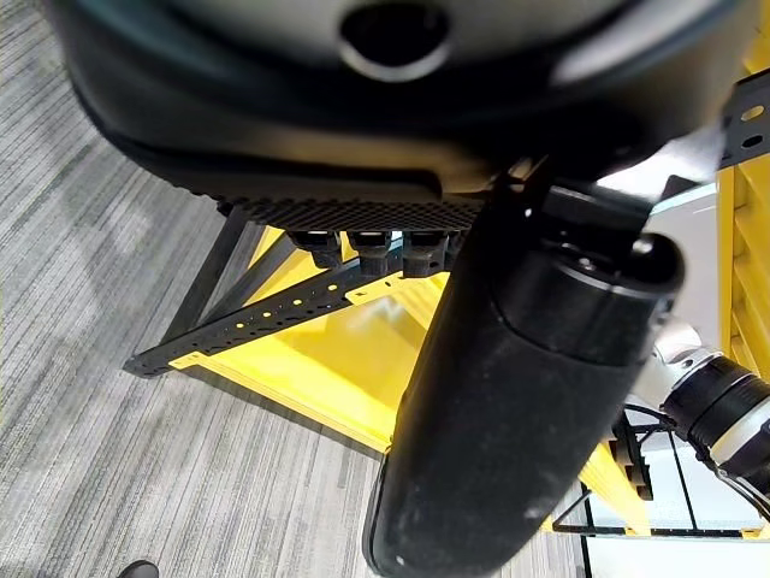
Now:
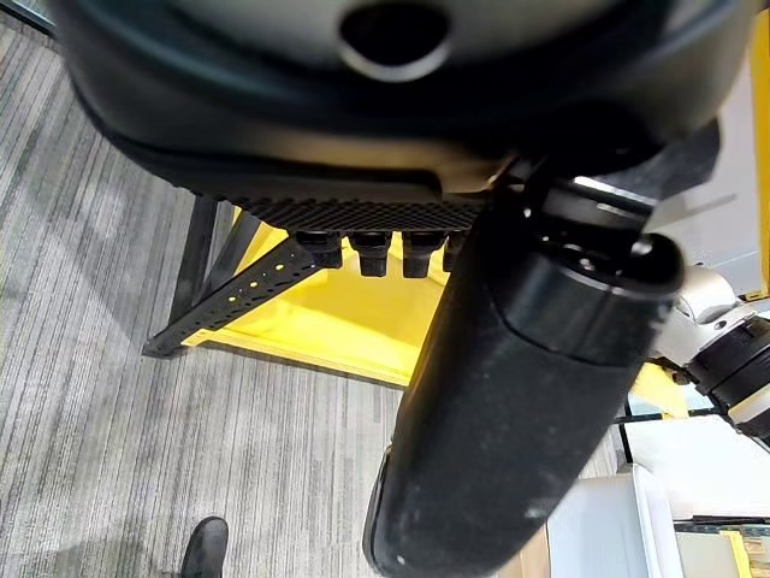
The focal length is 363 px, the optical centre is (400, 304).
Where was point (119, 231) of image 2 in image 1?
[137, 249]
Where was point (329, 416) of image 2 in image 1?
[292, 471]
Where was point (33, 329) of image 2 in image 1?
[23, 321]
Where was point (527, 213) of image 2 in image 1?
on the gripper
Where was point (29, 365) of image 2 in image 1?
[7, 355]
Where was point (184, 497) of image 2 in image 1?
[121, 532]
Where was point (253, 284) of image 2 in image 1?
[266, 314]
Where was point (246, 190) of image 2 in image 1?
on the gripper
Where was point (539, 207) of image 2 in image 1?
on the gripper
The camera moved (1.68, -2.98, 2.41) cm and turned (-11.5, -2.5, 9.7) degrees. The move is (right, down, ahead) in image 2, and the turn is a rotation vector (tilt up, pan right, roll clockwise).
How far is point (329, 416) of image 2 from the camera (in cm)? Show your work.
Match in image 1: (292, 471)
Lens distortion: small
Corrected for the turn = (292, 471) rotated by (11.5, 2.5, -9.7) degrees = (337, 401)
Disparity in y = 401 - 416 = -15 px
Pixels from centre = 401 - 304 = 97 px
Depth = (focal length × move down - pixels from centre × move ahead) / disparity = (363 × (-2.98) - 97 × 2.41) / (-15) = (-1081.74 - 233.77) / (-15) = -1315.51 / (-15) = 87.7 cm
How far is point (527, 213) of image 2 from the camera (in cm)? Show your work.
Match in image 1: it moves with the camera, so can't triangulate
Depth ≈ 6.1 cm
